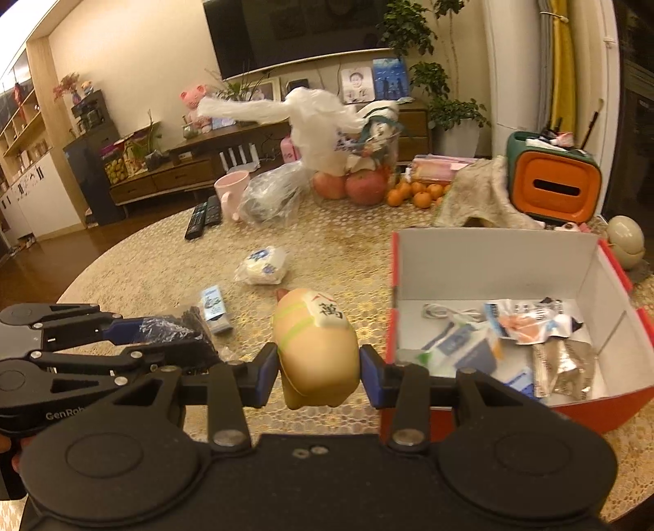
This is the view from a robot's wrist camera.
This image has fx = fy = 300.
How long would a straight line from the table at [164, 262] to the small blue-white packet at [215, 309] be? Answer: Approximately 284 millimeters.
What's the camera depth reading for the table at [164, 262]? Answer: About 593 millimeters.
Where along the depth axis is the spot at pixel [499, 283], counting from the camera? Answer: 337 millimeters.
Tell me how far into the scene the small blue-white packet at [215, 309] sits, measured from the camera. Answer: The small blue-white packet at [215, 309] sits about 399 millimeters away.
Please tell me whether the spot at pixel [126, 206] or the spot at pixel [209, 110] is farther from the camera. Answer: The spot at pixel [126, 206] is further.
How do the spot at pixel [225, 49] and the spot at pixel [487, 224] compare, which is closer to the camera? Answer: The spot at pixel [487, 224].
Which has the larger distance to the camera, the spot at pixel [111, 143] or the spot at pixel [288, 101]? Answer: The spot at pixel [111, 143] is further.
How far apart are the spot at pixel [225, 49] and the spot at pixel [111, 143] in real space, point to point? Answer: About 1368 millimeters apart.
